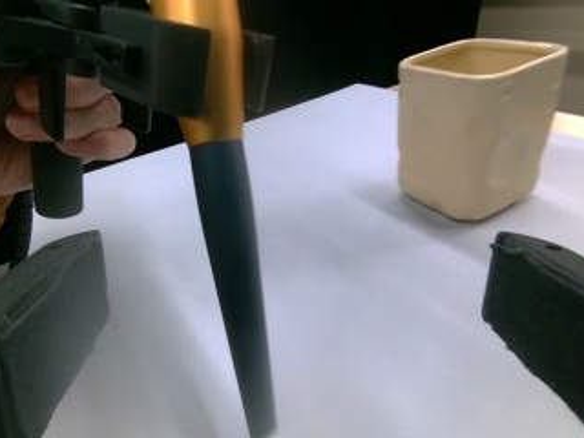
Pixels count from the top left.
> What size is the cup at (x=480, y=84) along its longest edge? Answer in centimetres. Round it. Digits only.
14
